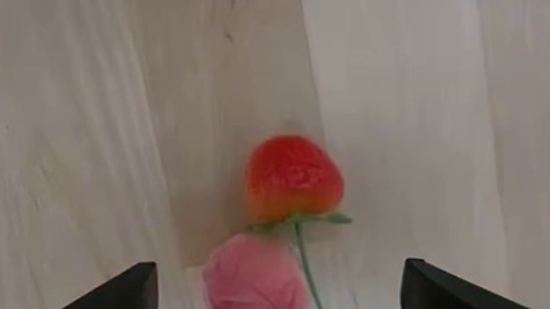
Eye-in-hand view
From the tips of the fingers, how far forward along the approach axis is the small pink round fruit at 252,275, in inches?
0.4 inches
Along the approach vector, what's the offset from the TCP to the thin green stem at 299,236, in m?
0.026 metres
